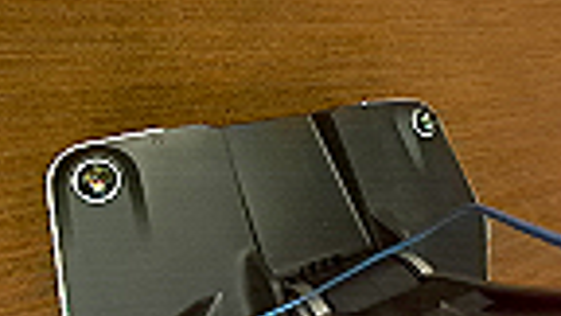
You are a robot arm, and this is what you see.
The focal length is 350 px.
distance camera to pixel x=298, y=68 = 85.0 cm
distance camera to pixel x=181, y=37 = 84.1 cm
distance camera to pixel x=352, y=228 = 55.9 cm
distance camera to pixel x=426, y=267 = 44.9 cm
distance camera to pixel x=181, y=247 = 44.0 cm
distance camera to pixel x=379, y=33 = 94.6 cm
